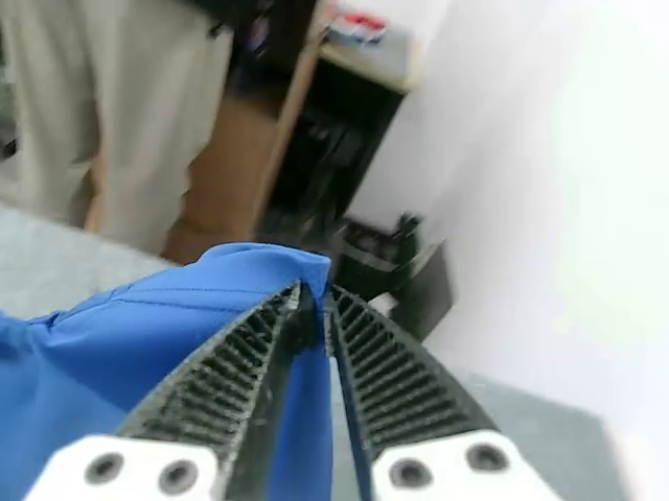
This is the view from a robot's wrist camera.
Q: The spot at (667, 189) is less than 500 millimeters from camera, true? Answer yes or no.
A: No
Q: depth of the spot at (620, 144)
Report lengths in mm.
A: 850 millimeters, roughly.
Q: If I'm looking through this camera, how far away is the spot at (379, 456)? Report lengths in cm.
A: Estimated at 8.1 centimeters.
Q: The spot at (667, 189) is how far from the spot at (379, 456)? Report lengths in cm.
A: Somewhere around 81.9 centimeters.
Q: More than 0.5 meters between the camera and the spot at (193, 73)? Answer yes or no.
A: Yes
